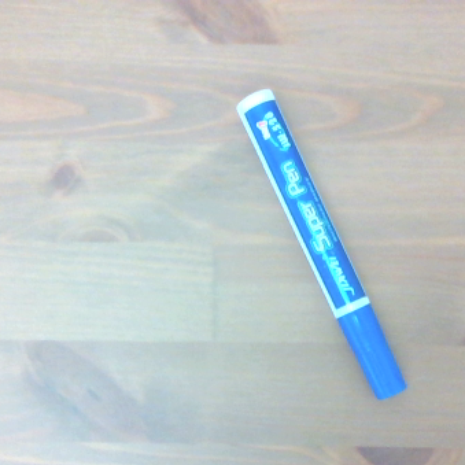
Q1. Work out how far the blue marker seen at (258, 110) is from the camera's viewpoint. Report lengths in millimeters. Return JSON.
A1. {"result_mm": 359}

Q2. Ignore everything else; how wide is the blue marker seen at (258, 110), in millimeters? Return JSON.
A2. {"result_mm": 16}

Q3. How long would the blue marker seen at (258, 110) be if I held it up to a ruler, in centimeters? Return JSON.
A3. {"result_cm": 14.3}

